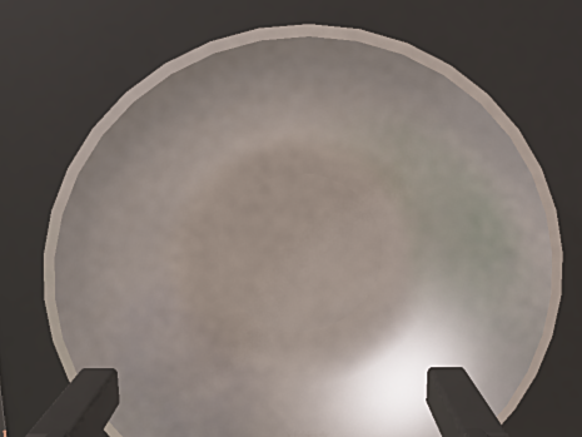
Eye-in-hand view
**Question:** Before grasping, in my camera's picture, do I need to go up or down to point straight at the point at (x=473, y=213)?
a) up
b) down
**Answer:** a

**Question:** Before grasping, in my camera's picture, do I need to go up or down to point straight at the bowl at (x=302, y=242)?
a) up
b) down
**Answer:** a

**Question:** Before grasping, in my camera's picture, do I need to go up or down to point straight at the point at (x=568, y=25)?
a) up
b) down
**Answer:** a

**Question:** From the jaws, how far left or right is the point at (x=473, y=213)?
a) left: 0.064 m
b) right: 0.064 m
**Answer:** b

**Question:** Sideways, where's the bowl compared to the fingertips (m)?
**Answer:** Right: 0.008 m.

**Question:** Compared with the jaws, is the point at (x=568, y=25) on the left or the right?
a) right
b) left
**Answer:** a

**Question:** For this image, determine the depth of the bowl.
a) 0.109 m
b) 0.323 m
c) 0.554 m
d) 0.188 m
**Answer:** d

